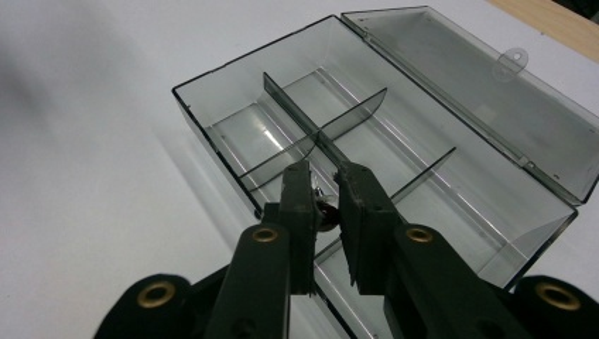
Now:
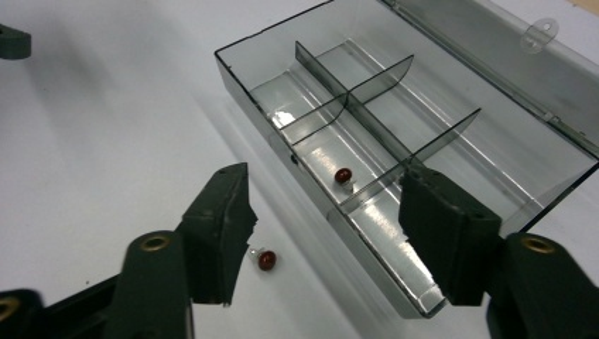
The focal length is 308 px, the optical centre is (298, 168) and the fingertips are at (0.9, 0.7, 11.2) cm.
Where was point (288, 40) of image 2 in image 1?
[255, 71]
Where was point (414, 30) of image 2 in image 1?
[387, 63]
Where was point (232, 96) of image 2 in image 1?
[194, 133]
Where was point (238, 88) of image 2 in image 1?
[197, 130]
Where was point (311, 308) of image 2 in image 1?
out of view
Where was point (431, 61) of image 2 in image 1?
[406, 92]
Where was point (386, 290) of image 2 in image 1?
out of view
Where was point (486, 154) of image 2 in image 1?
[461, 193]
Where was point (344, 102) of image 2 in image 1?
[314, 139]
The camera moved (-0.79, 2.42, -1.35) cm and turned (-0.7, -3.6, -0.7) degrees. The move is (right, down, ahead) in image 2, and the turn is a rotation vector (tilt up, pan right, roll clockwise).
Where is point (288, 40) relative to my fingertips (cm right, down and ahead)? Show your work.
Match in image 1: (255, 71)
Lens distortion: small
Without the rotation = (255, 71) rotated by (0.7, 3.6, 0.7) degrees = (276, 67)
Shift in y = 67 - 40 = 27 px
Pixels from centre = 67 - 168 = -101 px
Depth = (focal length × move down - pixels from centre × move ahead) / shift = (308 × 2.42 - (-101) × (-1.35)) / 27 = (745.36 - 136.35) / 27 = 609.01 / 27 = 22.6 cm
Right of the camera = (x - centre x) × depth / focal length = (288 - 298) × 22.6 / 308 = -0.7 cm
Down from the camera = (y - centre y) × depth / focal length = (40 - 168) × 22.6 / 308 = -9.4 cm
From the fingertips = (right, down, depth) - fingertips = (-0.7, -9.4, 22.6) - (0.9, 0.7, 11.2) = (-1.6, -10.1, 11.4) cm
Between the fingers? no
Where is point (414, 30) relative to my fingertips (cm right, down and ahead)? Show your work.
Match in image 1: (387, 63)
Lens distortion: small
Without the rotation = (387, 63) rotated by (0.7, 3.6, 0.7) degrees = (410, 58)
Shift in y = 58 - 30 = 28 px
Pixels from centre = 58 - 168 = -110 px
Depth = (focal length × move down - pixels from centre × move ahead) / shift = (308 × 2.42 - (-110) × (-1.35)) / 28 = (745.36 - 148.5) / 28 = 596.86 / 28 = 21.3 cm
Right of the camera ≈ 8.1 cm
Down from the camera ≈ -9.7 cm
From the fingertips = (right, down, depth) - fingertips = (8.1, -9.7, 21.3) - (0.9, 0.7, 11.2) = (7.2, -10.4, 10.1) cm
Between the fingers? no
